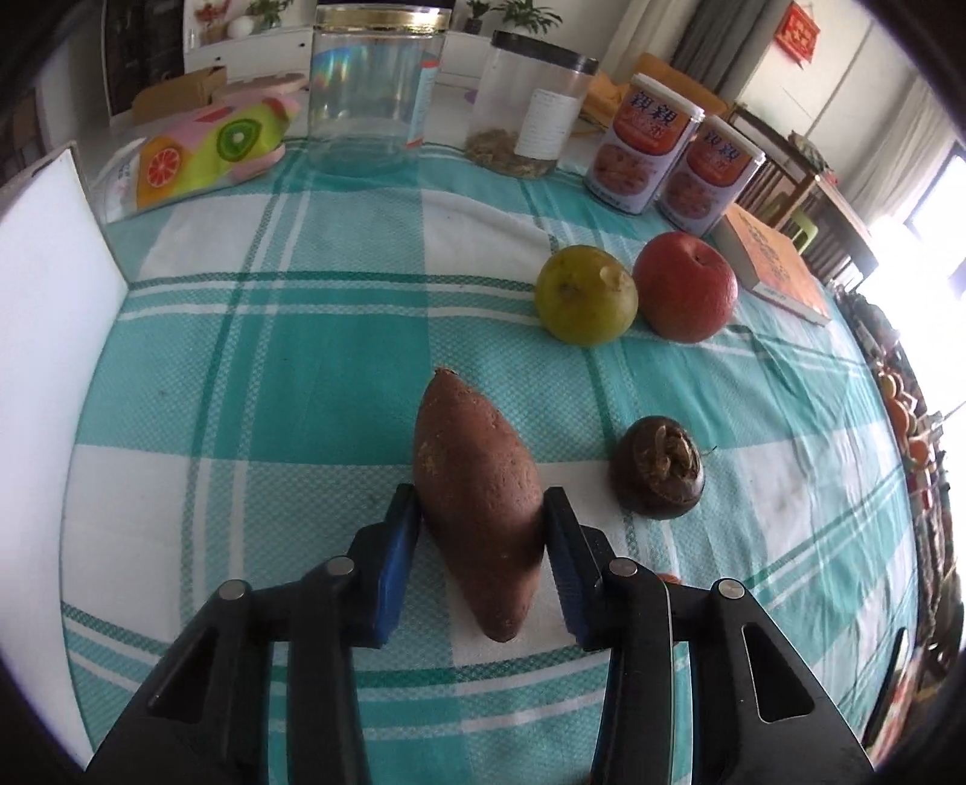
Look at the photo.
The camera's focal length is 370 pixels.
<question>If I drew a straight line from the red apple near [686, 282] to the dark brown fruit near [655, 464], how long would it be?
1. 4.0in
2. 8.5in</question>
<answer>1</answer>
<question>Depth to the dark brown fruit near [655, 464], please.
1. 8.2in
2. 5.3in</question>
<answer>2</answer>
<question>Give me the depth of the green fruit near [585, 295].
1. 6.0in
2. 0.6in
3. 1.3in
4. 2.8in</question>
<answer>1</answer>
<question>Can you estimate how wide the sweet potato near [474, 473] actually is?
1. 0.6in
2. 1.5in
3. 1.0in</question>
<answer>2</answer>
<question>how far is it the green fruit near [585, 295] to the sweet potato near [474, 473]
1. 3.7in
2. 0.9in
3. 1.9in</question>
<answer>1</answer>
<question>Which one is deeper in the image, the red apple near [686, 282] or the sweet potato near [474, 473]?
1. the sweet potato
2. the red apple</question>
<answer>2</answer>
